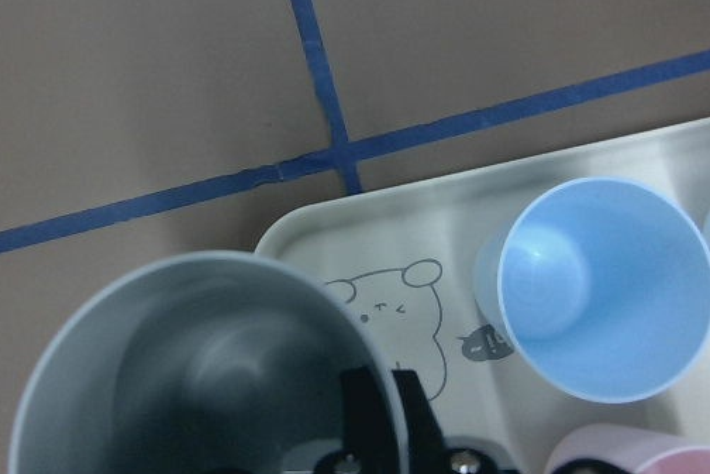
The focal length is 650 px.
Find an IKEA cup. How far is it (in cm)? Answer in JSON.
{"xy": [599, 284], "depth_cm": 27.5}
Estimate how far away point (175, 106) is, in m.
0.303
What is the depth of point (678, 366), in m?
0.212
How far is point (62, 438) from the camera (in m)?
0.150
